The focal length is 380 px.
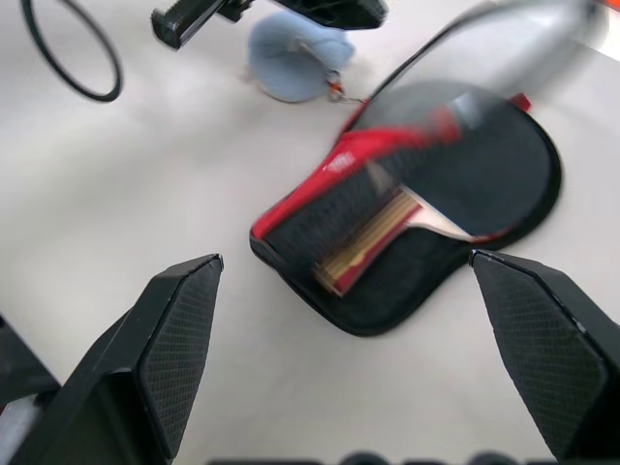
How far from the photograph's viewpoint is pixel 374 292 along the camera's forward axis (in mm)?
255

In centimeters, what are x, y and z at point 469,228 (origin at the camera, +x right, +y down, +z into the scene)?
(12.1, -0.3, 28.0)

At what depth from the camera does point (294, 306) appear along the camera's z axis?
261 mm

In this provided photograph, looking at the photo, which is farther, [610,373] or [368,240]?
[368,240]

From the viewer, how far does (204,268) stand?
0.093 metres

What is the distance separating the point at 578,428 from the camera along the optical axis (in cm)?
6.5

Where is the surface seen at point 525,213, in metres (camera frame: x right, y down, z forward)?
(0.170, -0.014, 0.292)

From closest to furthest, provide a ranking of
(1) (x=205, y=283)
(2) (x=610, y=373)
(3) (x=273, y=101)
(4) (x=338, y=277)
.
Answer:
(2) (x=610, y=373) → (1) (x=205, y=283) → (4) (x=338, y=277) → (3) (x=273, y=101)

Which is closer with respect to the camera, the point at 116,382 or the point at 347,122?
the point at 116,382

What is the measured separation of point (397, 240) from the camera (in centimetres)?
27.2

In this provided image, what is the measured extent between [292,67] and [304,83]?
2.0cm

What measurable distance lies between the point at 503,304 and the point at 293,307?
18.2cm

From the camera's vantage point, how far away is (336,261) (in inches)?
9.73

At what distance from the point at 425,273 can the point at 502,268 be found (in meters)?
0.177

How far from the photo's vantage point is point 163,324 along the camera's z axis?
67 millimetres

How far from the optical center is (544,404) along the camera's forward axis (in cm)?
7.3

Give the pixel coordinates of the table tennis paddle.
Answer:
[466, 166]
